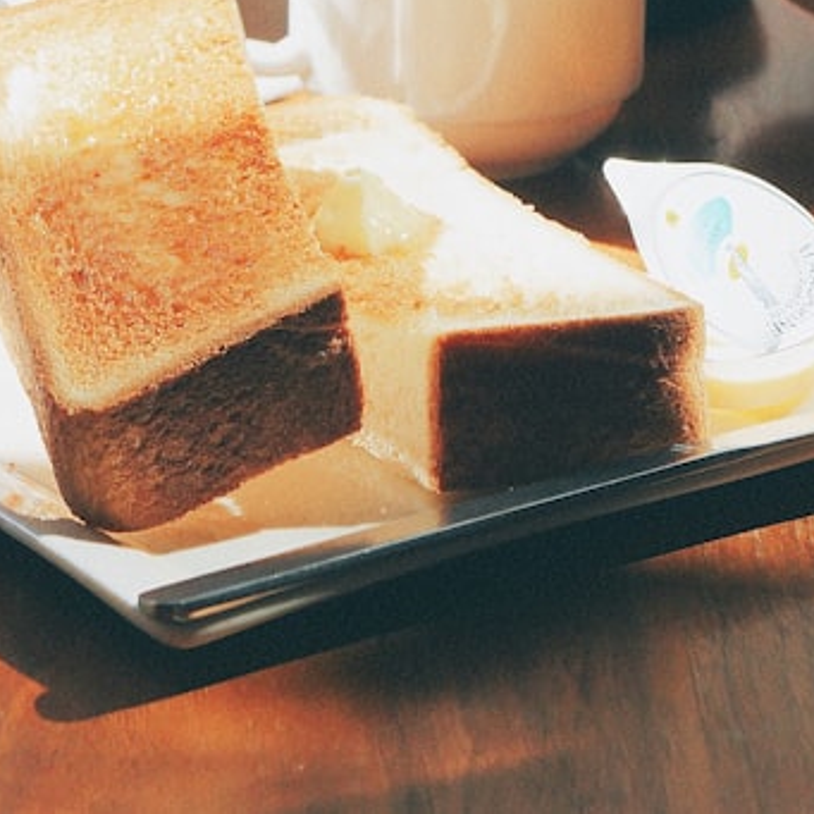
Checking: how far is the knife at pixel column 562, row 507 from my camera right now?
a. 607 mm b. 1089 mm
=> a
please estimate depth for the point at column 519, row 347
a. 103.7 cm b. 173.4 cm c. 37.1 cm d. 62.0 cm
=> d
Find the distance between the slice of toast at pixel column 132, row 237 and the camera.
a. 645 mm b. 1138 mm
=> a
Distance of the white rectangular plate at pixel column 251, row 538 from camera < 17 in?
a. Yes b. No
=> b
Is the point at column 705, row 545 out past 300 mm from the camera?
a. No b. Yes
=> b
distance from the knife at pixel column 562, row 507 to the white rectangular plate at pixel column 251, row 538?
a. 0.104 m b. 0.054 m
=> b
